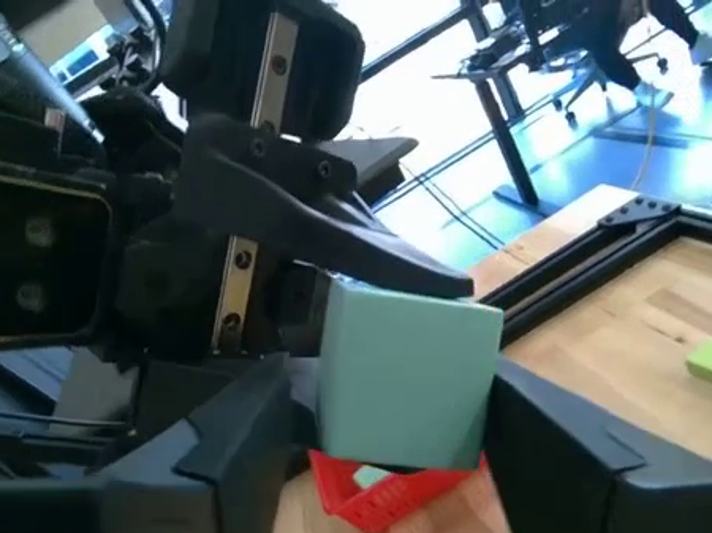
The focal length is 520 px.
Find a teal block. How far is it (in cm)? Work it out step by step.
Location: (410, 347)
Edges: (390, 464), (418, 296)
Size in the image = sqrt((418 - 390)^2 + (464 - 296)^2) = 170 px
True size ≈ 3.1 cm
Depth = focal length * true size / size in the image = 520 * 3.1 / 170 = 9.5 cm
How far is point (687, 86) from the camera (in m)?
2.893
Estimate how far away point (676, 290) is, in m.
0.485
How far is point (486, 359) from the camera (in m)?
0.093
